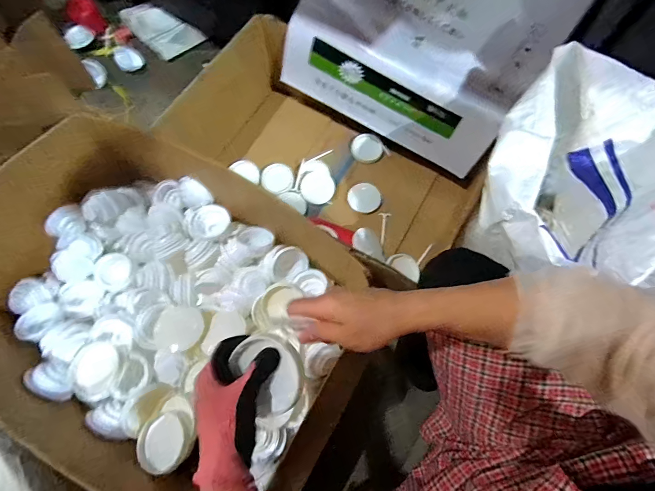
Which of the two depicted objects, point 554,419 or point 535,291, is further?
point 554,419

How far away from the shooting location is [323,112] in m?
1.066

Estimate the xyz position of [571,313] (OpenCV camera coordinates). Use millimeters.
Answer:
(207, 58, 297)

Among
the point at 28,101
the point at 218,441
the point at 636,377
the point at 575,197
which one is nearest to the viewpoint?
the point at 636,377

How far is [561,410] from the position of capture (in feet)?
1.315

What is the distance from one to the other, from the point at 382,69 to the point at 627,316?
0.746m

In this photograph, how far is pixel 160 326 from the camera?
2.250 feet

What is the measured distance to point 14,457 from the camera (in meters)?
0.459

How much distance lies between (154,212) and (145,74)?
0.666 m

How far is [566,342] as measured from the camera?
0.293m

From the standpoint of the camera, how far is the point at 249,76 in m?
0.955

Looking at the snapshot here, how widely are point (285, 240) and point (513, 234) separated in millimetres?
432

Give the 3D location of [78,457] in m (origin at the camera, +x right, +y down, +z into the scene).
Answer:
(-0.353, 0.300, 0.495)

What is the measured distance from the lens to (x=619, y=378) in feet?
0.914

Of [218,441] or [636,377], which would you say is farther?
[218,441]

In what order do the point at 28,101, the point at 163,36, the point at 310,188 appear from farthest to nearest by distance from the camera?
the point at 163,36
the point at 28,101
the point at 310,188

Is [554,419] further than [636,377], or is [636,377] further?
[554,419]

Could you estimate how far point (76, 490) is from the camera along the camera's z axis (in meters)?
0.458

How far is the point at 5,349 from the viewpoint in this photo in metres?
0.695

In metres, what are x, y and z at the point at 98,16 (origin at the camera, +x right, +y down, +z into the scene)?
(-0.793, -0.794, 1.210)

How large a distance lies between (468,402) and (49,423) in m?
0.644

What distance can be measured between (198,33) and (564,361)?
4.511 feet

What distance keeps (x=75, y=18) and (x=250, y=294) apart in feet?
3.976
